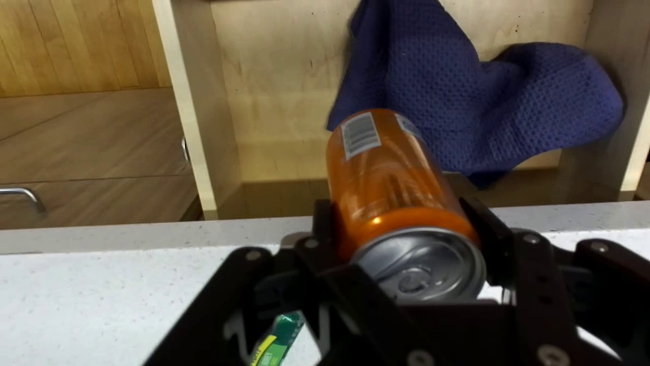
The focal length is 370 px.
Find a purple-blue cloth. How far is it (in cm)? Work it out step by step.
Location: (441, 86)
Edge pixels: (349, 57), (595, 140)
Size in pixels = sqrt((595 - 349)^2 + (140 - 57)^2) = 260 px
Real size ≈ 21.8 cm
Distance from the camera = focal length * real size / size in pixels = 370 * 21.8 / 260 = 31.0 cm
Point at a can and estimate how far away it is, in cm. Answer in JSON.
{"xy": [389, 157], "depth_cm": 16.3}
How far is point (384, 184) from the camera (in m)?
0.148
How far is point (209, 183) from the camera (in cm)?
31.8
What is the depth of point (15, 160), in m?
0.548
